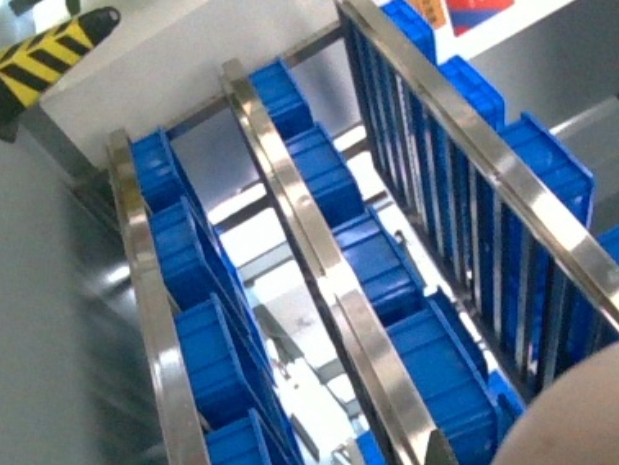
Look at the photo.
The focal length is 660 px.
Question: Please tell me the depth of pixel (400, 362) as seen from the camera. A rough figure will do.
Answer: It's 158 centimeters away.

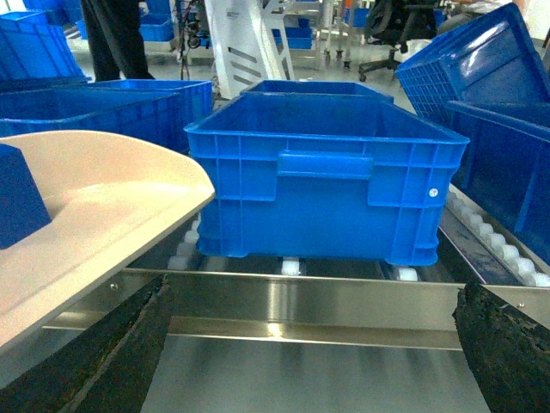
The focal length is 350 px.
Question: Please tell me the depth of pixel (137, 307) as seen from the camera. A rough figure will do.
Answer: It's 8 centimeters away.

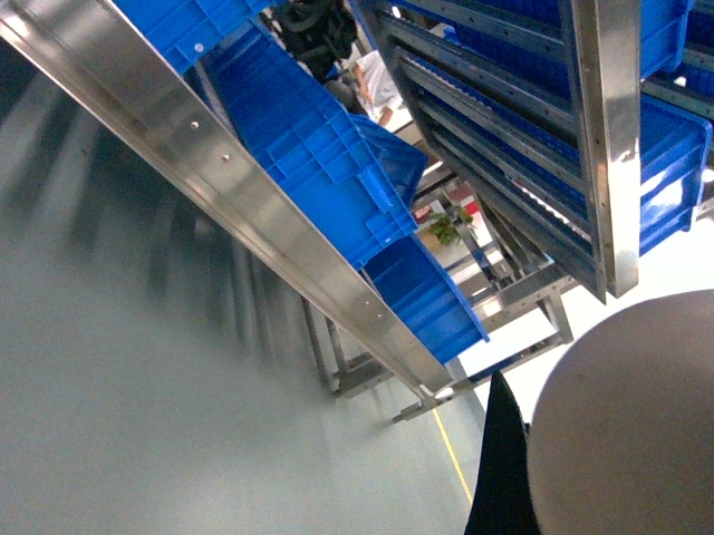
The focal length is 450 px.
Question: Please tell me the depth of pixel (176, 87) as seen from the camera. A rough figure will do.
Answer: It's 54 centimeters away.

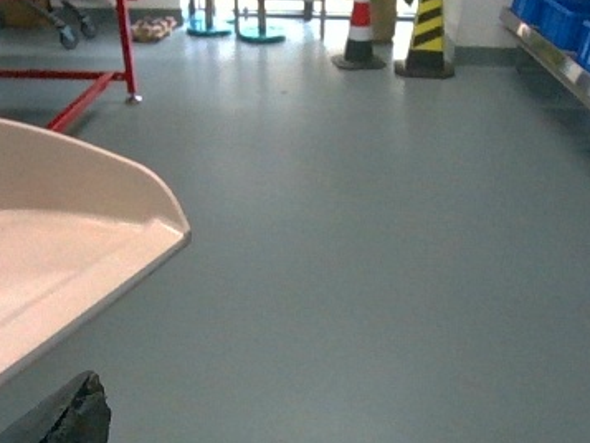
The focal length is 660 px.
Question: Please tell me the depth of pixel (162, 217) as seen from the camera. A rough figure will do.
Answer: It's 32 centimeters away.

